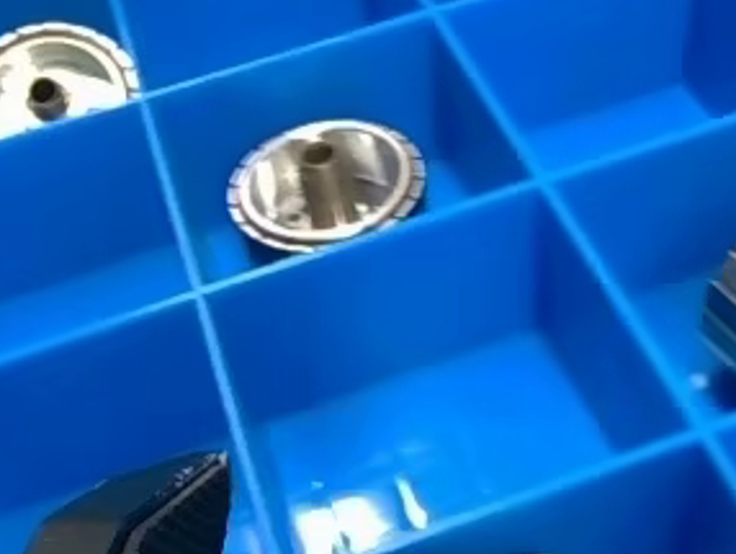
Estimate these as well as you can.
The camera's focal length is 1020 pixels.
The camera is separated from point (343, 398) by 17.1 centimeters.
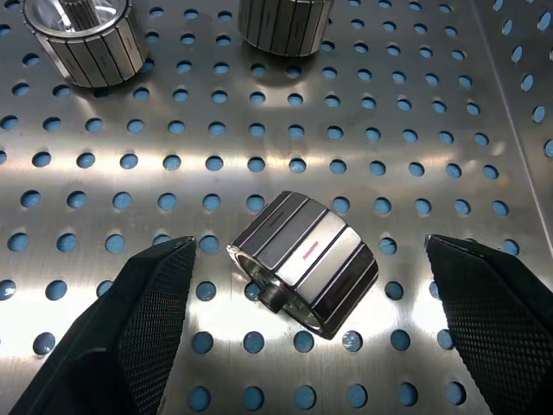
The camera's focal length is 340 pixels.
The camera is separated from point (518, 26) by 15.7 centimeters.
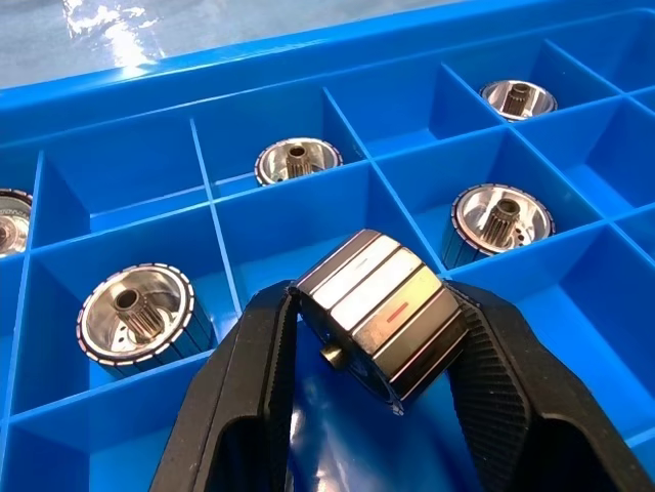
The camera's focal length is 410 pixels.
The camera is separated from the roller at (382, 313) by 7.8 centimeters.
